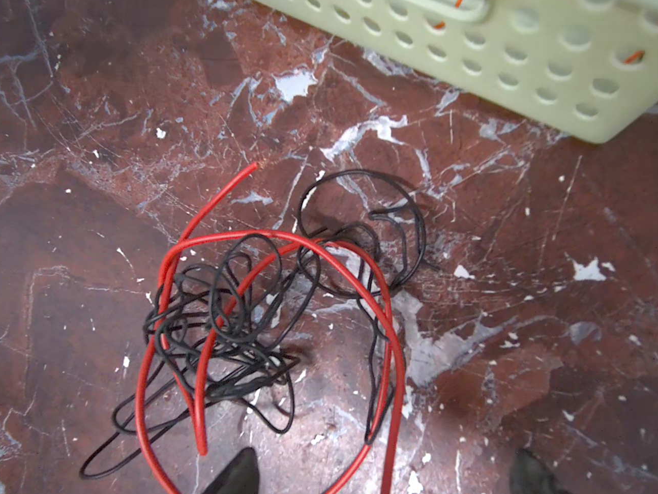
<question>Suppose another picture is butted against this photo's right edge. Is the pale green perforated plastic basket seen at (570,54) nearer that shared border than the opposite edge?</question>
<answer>yes</answer>
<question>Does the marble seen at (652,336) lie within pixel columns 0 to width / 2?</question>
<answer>no</answer>
